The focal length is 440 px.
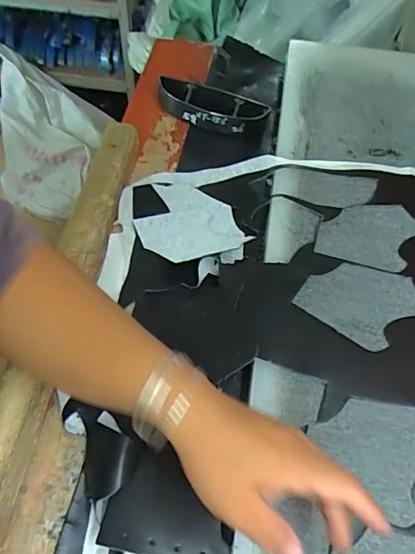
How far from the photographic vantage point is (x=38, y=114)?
1482 millimetres

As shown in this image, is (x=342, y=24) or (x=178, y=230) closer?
(x=178, y=230)

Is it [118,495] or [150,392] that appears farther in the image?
[118,495]

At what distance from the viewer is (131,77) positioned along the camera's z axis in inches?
59.00

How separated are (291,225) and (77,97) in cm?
123.2

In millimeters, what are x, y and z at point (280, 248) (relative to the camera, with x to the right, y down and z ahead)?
(87, -34, 526)

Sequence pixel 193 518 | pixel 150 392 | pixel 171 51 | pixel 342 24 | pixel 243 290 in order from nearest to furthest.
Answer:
pixel 150 392 < pixel 193 518 < pixel 243 290 < pixel 171 51 < pixel 342 24

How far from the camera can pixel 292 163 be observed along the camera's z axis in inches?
24.14

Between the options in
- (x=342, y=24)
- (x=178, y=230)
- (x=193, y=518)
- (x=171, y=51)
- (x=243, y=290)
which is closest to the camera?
(x=193, y=518)

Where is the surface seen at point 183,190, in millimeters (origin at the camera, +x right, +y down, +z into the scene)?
(-32, -115, 584)

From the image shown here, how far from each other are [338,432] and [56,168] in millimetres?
1374

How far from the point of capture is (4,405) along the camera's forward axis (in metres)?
0.391

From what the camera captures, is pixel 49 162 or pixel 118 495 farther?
pixel 49 162

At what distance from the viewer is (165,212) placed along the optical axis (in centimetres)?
56.4

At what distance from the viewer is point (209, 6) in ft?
3.888

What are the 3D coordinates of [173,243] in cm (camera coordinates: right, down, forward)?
(-4.1, -4.1, 53.8)

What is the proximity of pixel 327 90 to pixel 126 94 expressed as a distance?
0.982 metres

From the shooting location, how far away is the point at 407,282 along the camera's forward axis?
508 millimetres

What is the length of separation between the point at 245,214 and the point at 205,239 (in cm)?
7.1

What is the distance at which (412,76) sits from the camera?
73.5 cm

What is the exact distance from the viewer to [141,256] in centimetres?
52.9

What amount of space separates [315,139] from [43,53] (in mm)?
1275

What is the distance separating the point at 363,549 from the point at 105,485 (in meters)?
0.218
